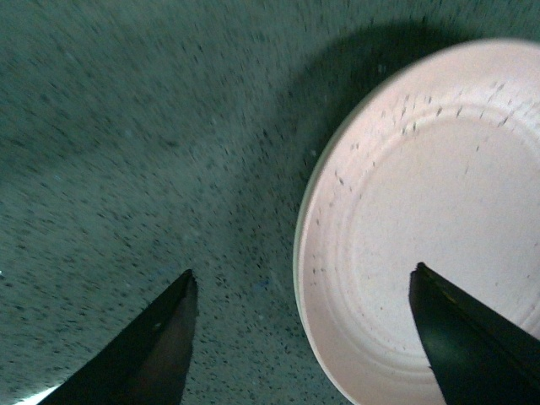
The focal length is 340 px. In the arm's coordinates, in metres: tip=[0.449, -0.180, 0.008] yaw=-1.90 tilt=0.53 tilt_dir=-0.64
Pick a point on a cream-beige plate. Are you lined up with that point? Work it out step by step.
Cream-beige plate: pixel (426, 177)
Where the gripper would land: (252, 239)
Offset right in the picture ~ 0.106 m
Offset up in the picture ~ 0.039 m
Picture right, in the arm's axes = (cos(yaw), sin(yaw)) = (cos(-1.90), sin(-1.90)) = (-0.323, -0.946)
Picture up, in the arm's axes = (-sin(yaw), cos(yaw)) = (0.946, -0.323)
Move = offset right * picture right + offset up * picture up = 0.106 * (-0.323, -0.946) + 0.039 * (0.946, -0.323) = (0.003, -0.113) m
New position = tip + move = (0.449, -0.180) + (0.003, -0.113) = (0.452, -0.293) m
Distance to move = sqrt(0.003**2 + (-0.113)**2) = 0.113 m
Lined up (within 0.02 m)? 0.113 >= 0.02, so no
